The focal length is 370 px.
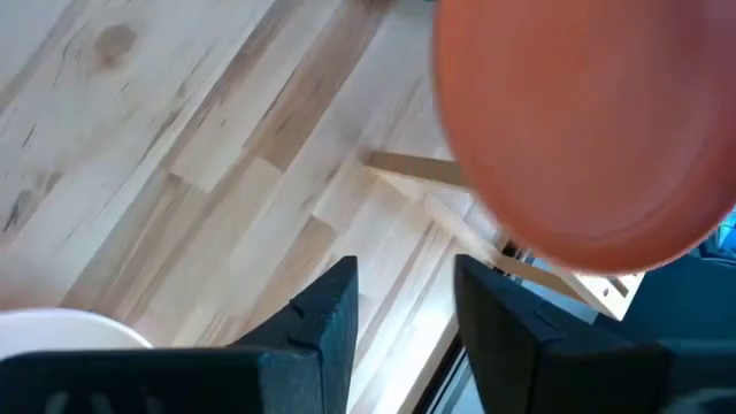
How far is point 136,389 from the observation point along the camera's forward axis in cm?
3.5

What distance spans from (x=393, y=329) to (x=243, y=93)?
0.308 m

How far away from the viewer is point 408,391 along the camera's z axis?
480mm

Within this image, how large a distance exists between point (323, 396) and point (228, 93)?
29.6cm

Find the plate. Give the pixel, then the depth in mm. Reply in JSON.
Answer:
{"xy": [587, 127], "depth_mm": 179}

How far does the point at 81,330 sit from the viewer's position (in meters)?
0.274

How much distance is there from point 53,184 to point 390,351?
36.5 centimetres

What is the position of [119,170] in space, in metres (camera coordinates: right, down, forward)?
(-0.191, -0.027, 0.275)

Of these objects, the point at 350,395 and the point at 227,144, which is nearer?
the point at 227,144

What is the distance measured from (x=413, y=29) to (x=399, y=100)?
73mm

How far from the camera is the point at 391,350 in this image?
451 millimetres

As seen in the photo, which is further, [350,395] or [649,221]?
[350,395]

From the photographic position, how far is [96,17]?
0.252m

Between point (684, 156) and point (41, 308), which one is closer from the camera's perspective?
point (684, 156)

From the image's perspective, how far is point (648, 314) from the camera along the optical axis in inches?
95.27

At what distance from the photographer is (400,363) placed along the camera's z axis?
1.520 ft

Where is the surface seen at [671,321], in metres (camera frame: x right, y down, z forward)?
(1.852, 0.716, 2.305)

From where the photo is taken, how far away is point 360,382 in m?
0.436
